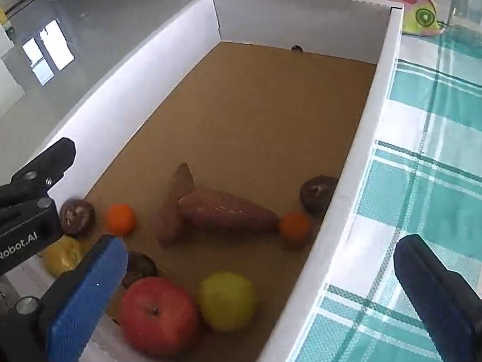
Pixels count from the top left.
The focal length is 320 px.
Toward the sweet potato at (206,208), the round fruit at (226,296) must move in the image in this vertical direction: up.
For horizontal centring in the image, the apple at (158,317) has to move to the right.
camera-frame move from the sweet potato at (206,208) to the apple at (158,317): 2.9 cm left, 7.3 cm down and 7.7 cm back
